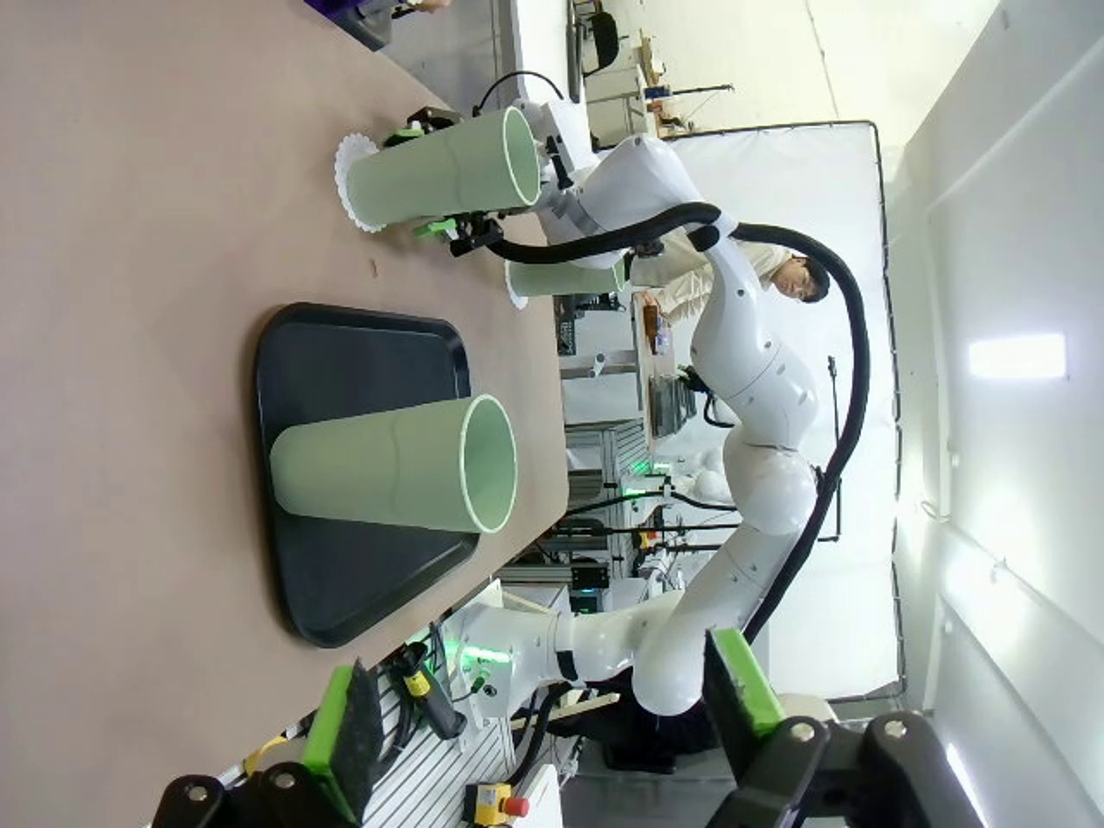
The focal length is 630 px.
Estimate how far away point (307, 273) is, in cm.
46.8
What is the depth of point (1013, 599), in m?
2.52
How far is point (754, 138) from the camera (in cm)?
317.0
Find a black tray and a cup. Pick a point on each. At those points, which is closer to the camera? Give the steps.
Black tray: at (328, 363), depth ≈ 48.7 cm
Cup: at (435, 464), depth ≈ 35.3 cm
Depths: 35.3 < 48.7
Closer: cup
